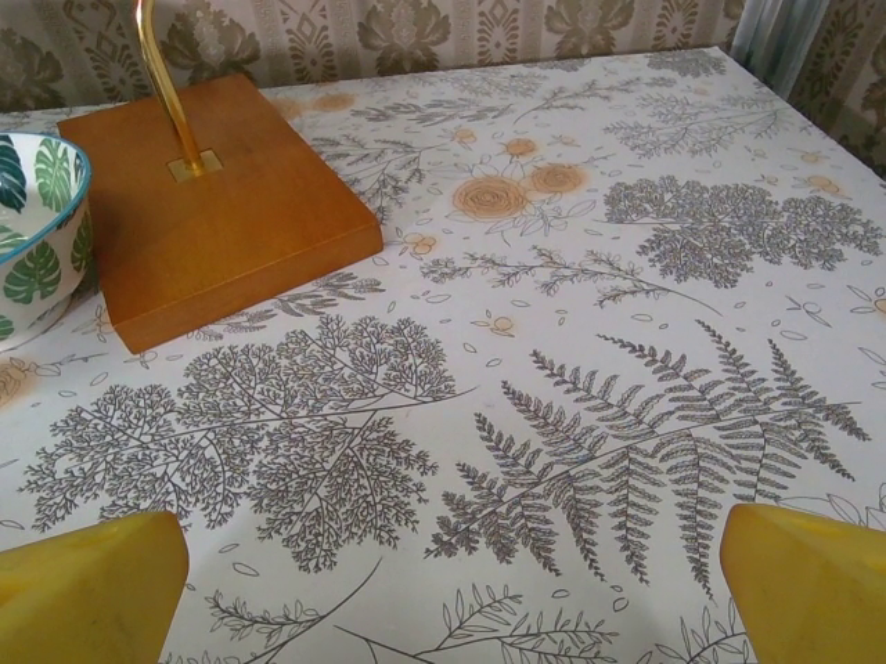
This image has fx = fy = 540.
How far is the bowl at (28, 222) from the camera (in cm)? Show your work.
Actual size ≈ 8.6 cm
Edges: (46, 136), (46, 327)
Apparent size = 327 - 136 = 191 px
Distance = focal length · actual size / apparent size = 540 · 8.6 / 191 = 24.3 cm
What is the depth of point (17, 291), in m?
0.20
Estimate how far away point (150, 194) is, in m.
0.27
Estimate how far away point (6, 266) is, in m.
0.18
